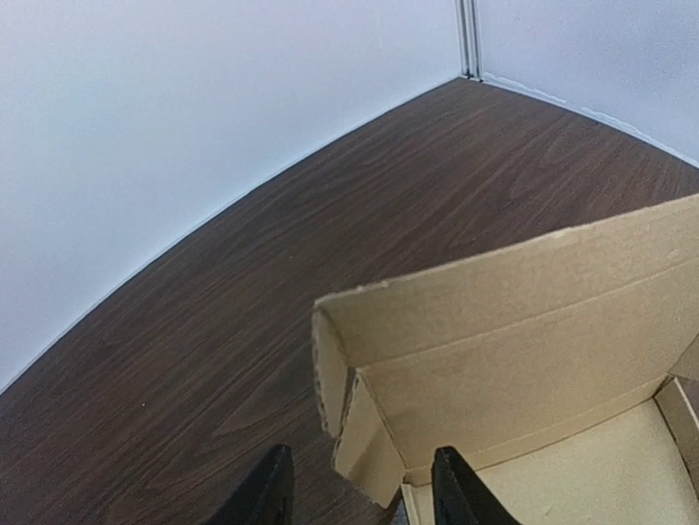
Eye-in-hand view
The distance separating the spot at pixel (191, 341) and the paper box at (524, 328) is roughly 0.30 m.
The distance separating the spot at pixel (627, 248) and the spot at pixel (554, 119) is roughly 0.49 m.
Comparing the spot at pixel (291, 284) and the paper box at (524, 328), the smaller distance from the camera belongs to the paper box at (524, 328).
